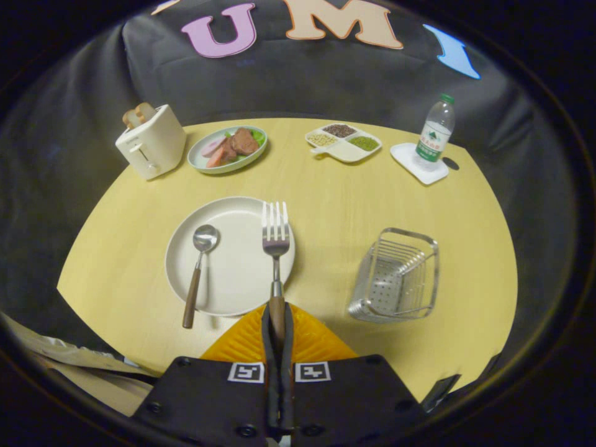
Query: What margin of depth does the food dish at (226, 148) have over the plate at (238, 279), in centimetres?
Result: around 17.4 centimetres
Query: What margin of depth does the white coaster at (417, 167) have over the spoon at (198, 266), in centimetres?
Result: around 14.4 centimetres
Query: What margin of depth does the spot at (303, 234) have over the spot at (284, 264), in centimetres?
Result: around 4.8 centimetres
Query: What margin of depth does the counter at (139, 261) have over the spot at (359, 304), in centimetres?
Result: around 9.9 centimetres
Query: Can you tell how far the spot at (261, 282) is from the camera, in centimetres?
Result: around 27.3 centimetres
